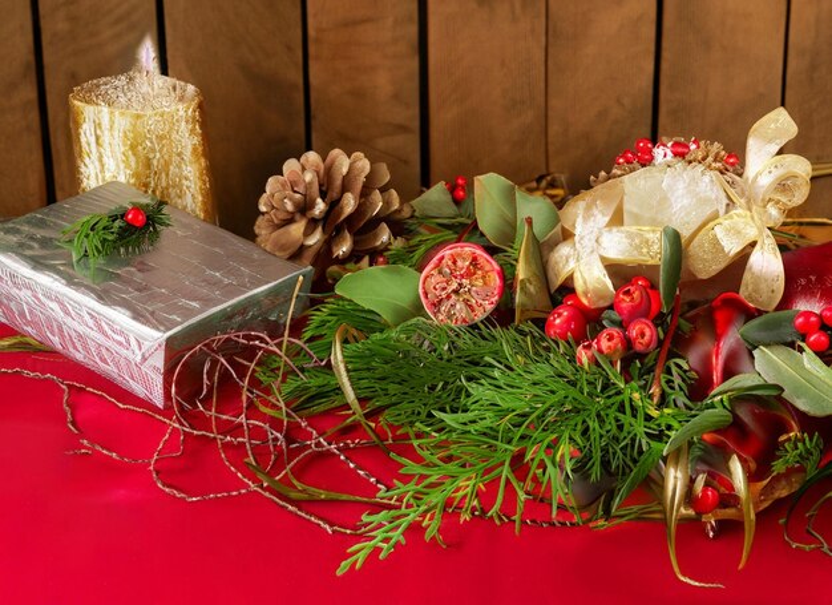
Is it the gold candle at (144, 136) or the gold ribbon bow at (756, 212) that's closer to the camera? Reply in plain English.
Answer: In the comparison between the gold candle at (144, 136) and the gold ribbon bow at (756, 212), the closer to the camera is the gold ribbon bow.
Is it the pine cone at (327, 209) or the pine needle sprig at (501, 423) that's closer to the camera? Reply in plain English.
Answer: In the comparison between the pine cone at (327, 209) and the pine needle sprig at (501, 423), the closer to the camera is the pine needle sprig.
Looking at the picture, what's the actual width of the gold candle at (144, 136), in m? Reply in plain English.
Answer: A gripper closing on the gold candle at (144, 136) needs an opening of about 0.084 meters.
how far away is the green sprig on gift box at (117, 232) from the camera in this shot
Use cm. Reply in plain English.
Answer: The camera is separated from the green sprig on gift box at (117, 232) by 87.7 centimeters.
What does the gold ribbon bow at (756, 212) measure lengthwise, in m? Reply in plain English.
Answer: End to end, the gold ribbon bow at (756, 212) spans about 0.091 meters.
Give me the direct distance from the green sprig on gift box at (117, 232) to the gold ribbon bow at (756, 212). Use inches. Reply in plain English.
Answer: Measured point to point, the green sprig on gift box at (117, 232) and the gold ribbon bow at (756, 212) are 12.7 inches apart.
